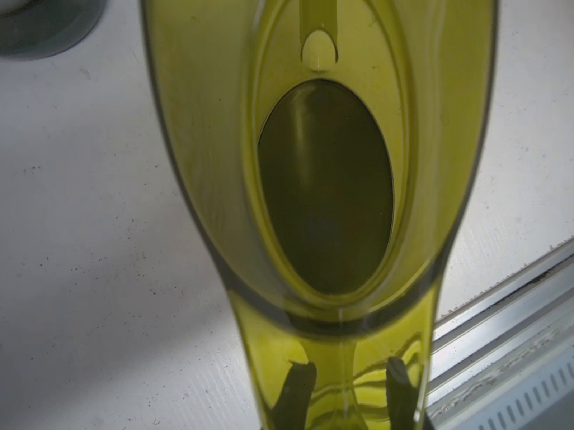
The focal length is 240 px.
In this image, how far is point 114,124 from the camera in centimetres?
19.7

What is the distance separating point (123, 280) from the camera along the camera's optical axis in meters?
0.193

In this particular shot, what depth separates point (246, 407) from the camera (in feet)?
0.615

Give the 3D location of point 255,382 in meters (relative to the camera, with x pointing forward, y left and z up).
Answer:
(0.186, 0.023, -0.121)

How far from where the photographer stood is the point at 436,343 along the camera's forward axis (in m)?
0.189

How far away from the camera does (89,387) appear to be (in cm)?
19.0

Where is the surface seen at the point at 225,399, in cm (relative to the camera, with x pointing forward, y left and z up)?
(18.8, 4.6, -13.3)

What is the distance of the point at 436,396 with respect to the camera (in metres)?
0.188

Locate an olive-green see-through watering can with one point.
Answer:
[202, 148]

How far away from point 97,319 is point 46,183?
0.094m

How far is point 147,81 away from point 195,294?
15.1cm

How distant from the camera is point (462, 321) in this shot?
0.192 meters

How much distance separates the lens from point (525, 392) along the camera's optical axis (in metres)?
0.188

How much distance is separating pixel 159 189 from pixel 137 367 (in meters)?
0.123

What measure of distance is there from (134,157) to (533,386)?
1.288 feet
